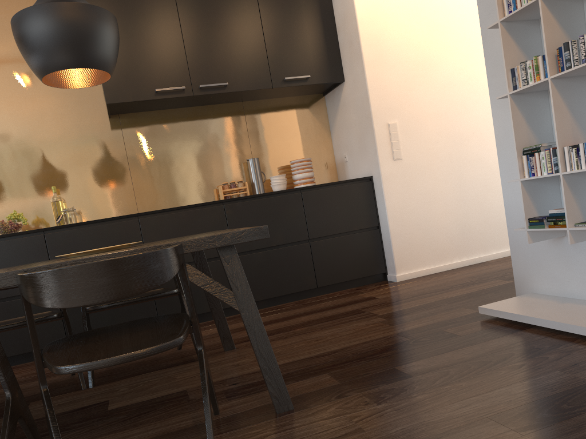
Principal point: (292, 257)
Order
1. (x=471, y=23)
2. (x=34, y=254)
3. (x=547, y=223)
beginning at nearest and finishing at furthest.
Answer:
1. (x=547, y=223)
2. (x=34, y=254)
3. (x=471, y=23)

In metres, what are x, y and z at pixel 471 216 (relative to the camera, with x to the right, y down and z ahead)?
(1.53, -0.35, 4.33)

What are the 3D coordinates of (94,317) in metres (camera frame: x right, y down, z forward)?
(-1.40, 0.42, 3.57)

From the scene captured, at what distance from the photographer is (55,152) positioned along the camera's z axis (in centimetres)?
410

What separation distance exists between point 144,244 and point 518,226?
1.95 m

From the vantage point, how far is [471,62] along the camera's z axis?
4284 mm

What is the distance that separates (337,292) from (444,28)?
2362 millimetres

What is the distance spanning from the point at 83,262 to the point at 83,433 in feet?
2.52

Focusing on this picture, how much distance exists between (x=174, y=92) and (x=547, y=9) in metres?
2.69

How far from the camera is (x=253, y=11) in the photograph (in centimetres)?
407

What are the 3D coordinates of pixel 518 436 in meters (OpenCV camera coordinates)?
(0.62, 0.49, 1.38)

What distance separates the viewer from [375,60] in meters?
4.01

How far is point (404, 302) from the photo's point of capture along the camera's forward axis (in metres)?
3.33

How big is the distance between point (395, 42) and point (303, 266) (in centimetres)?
195

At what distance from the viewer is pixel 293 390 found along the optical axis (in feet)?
6.72

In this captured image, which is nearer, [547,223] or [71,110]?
[547,223]

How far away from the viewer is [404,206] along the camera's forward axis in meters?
4.13

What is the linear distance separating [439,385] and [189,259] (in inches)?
93.1

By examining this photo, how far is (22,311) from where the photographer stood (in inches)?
135

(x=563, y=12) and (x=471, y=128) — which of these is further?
(x=471, y=128)

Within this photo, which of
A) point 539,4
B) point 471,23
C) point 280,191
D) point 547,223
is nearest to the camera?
point 539,4

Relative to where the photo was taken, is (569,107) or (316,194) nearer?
(569,107)

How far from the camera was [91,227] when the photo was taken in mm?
3544
